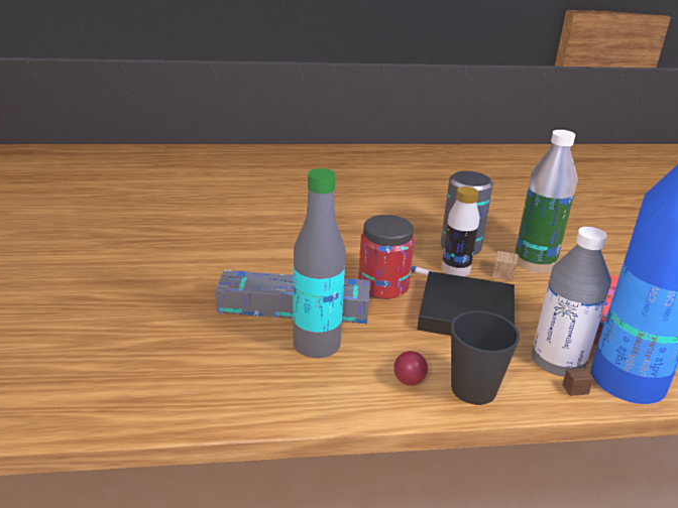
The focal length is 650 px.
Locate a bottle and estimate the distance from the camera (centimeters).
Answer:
(573,305), 72.9 centimeters

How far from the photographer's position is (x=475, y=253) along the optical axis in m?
1.013

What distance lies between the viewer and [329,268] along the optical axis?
728mm

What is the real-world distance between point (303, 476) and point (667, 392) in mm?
839

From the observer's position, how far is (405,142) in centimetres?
143.1

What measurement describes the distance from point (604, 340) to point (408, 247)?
27.0cm

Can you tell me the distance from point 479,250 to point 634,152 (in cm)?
65.3

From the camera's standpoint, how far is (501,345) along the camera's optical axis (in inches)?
29.05

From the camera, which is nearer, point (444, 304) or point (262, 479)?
point (444, 304)

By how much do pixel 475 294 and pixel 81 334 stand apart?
1.692ft

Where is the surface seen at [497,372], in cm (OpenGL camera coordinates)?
(17.3, -12.9, -70.1)

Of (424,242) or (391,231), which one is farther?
(424,242)

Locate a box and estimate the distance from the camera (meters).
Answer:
(278, 295), 0.840 meters

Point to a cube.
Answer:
(504, 266)

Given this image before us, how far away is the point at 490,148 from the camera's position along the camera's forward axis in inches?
56.30

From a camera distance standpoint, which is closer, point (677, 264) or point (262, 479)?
point (677, 264)

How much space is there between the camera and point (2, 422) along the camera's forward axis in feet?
2.232

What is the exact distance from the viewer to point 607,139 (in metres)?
1.482

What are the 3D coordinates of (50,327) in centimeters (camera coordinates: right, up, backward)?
(-36.4, -9.3, -82.2)

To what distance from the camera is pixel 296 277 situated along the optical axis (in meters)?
0.748

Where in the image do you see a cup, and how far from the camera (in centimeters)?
[477, 365], 69.3 centimeters
